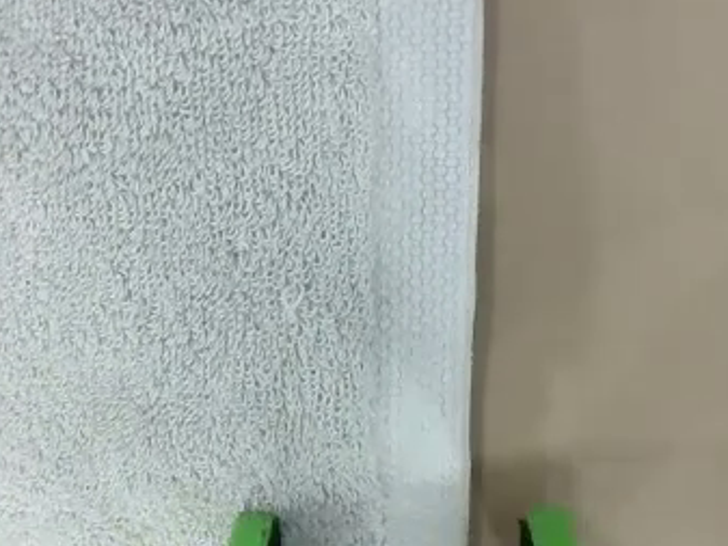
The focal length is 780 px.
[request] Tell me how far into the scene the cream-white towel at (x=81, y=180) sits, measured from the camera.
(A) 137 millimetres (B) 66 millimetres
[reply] A
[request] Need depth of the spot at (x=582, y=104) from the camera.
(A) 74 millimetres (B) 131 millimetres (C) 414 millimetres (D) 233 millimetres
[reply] B
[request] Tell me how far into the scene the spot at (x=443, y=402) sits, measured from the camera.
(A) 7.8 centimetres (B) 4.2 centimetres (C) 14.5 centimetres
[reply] C
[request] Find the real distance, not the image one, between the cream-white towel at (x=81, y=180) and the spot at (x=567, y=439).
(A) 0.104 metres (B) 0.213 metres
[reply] A
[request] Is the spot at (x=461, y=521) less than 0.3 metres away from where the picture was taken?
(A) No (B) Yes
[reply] B
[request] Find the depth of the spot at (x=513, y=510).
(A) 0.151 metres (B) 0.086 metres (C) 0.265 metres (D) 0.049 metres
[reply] A
